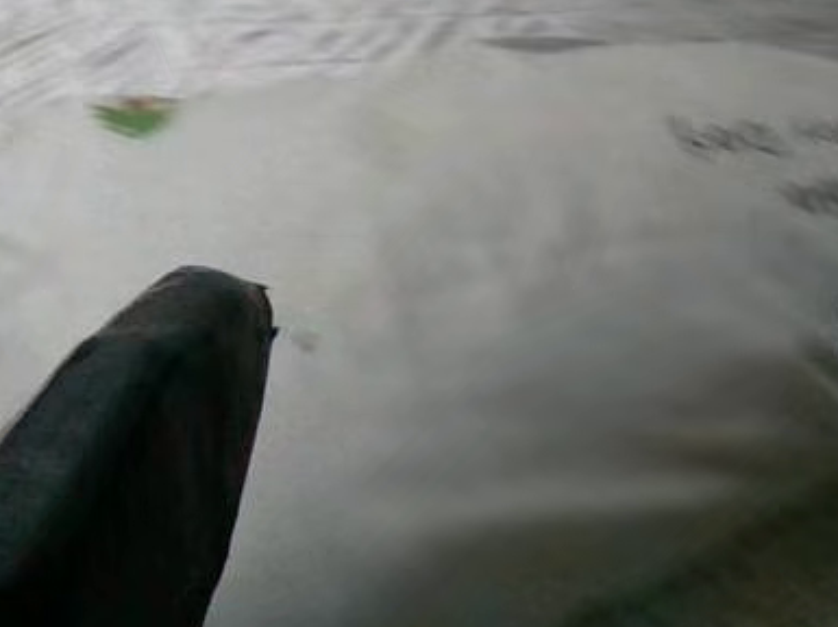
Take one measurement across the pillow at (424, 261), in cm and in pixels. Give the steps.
Physical span ≈ 26.0 cm
Edges: (326, 81), (608, 595)
Apparent span = √((608 − 326)² + (595 − 81)²) = 586 px
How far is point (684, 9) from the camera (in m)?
1.018
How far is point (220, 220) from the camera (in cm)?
33.9
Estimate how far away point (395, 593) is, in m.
0.271
